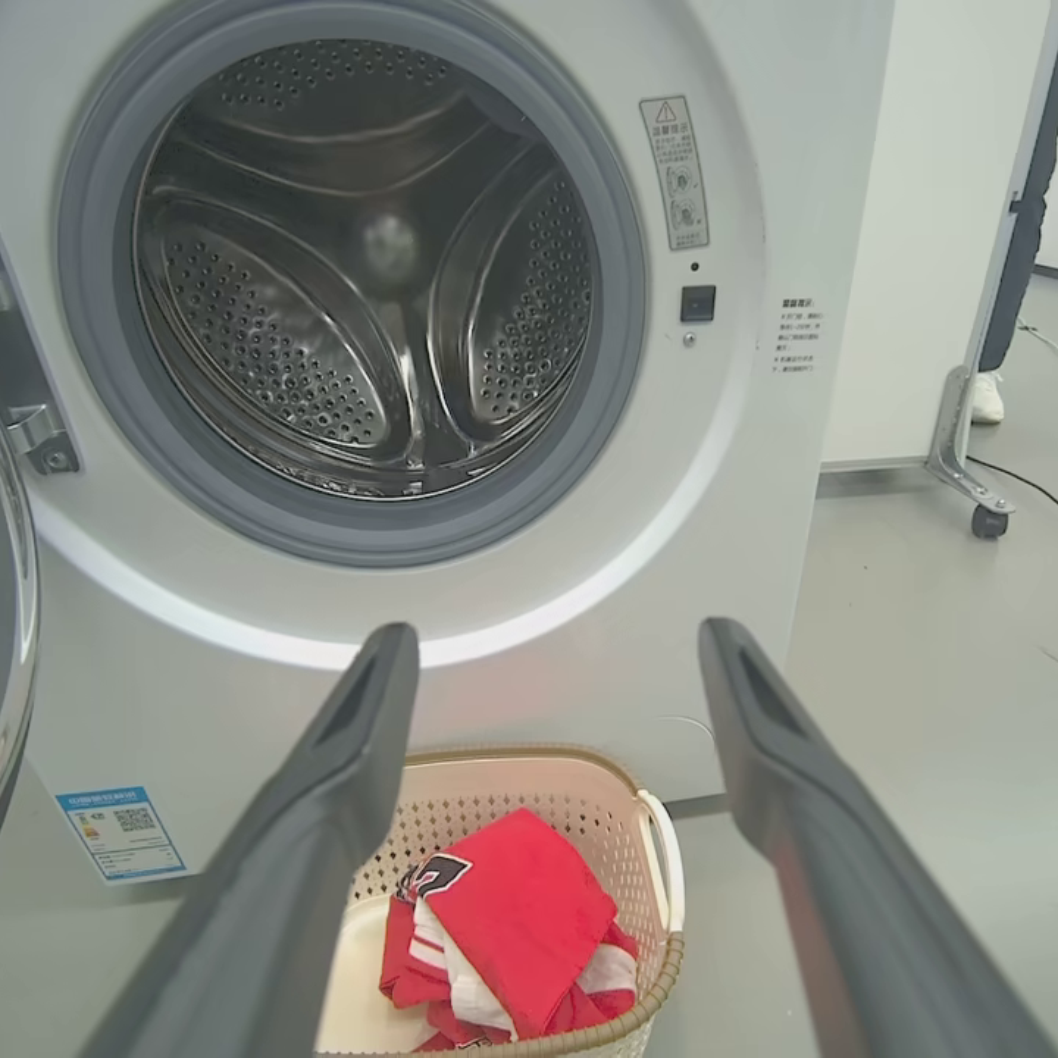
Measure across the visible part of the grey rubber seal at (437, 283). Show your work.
True size ≈ 32.9 cm
Endpoints: (60, 283), (645, 283)
Apparent size = 645 − 60 = 585 px
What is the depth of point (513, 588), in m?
0.529
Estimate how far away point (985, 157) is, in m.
1.021
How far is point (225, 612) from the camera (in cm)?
49.5
